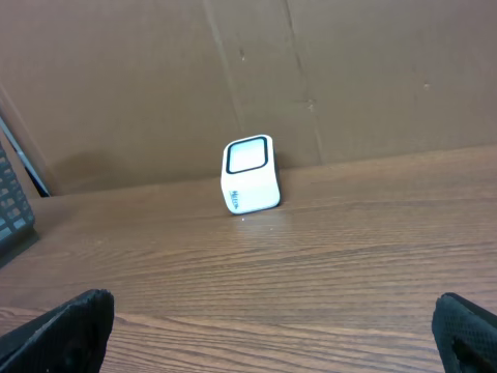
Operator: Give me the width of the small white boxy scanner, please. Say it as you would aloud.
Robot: nine centimetres
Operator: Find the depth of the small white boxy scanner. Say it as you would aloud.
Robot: fifty-three centimetres
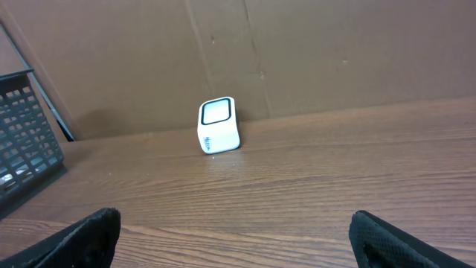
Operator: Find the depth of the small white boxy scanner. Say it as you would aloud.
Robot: fifty-three centimetres
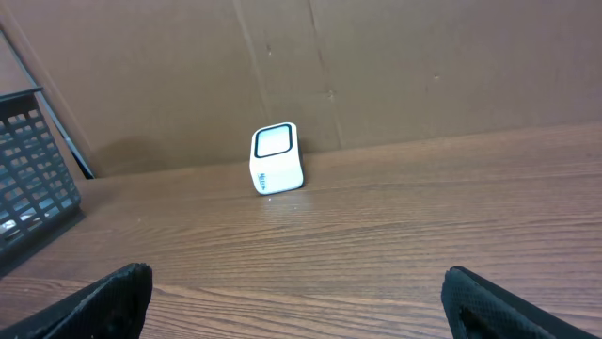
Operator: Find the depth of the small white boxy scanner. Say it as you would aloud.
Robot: fifty-three centimetres
